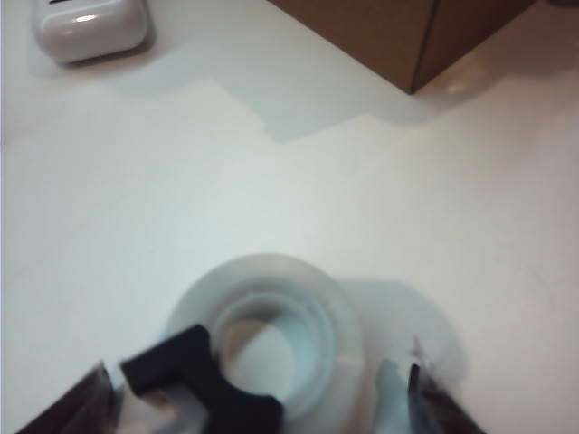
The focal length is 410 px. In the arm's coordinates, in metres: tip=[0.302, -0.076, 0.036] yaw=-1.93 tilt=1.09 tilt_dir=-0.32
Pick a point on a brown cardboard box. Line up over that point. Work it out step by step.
Brown cardboard box: pixel (407, 40)
Where the gripper would land: (260, 386)
Error right in the image ≈ 0.047 m
Error up in the image ≈ 0.109 m
Image right, in the arm's axes = (cos(yaw), sin(yaw)) = (cos(-1.93), sin(-1.93)) = (-0.352, -0.936)
Image up, in the arm's axes = (-sin(yaw), cos(yaw)) = (0.936, -0.352)
Move = error right * image right + error up * image up = 0.047 * (-0.352, -0.936) + 0.109 * (0.936, -0.352) = (0.085, -0.082) m
Target = tip + move = (0.302, -0.076) + (0.085, -0.082) = (0.387, -0.158) m
Distance to move = sqrt(0.085^2 + (-0.082)^2) = 0.118 m
Lined up before moving (within 0.02 m)? 0.118 >= 0.02, so no
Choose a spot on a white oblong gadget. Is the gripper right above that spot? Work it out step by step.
White oblong gadget: pixel (75, 31)
Where the gripper would land: (260, 386)
Error right in the image ≈ -0.075 m
Error up in the image ≈ 0.121 m
Image right, in the arm's axes = (cos(yaw), sin(yaw)) = (cos(-1.93), sin(-1.93)) = (-0.352, -0.936)
Image up, in the arm's axes = (-sin(yaw), cos(yaw)) = (0.936, -0.352)
Move = error right * image right + error up * image up = -0.075 * (-0.352, -0.936) + 0.121 * (0.936, -0.352) = (0.140, 0.028) m
Target = tip + move = (0.302, -0.076) + (0.140, 0.028) = (0.442, -0.048) m
Distance to move = sqrt(0.140^2 + 0.028^2) = 0.143 m
Lined up (within 0.02 m)? 0.143 >= 0.02, so no
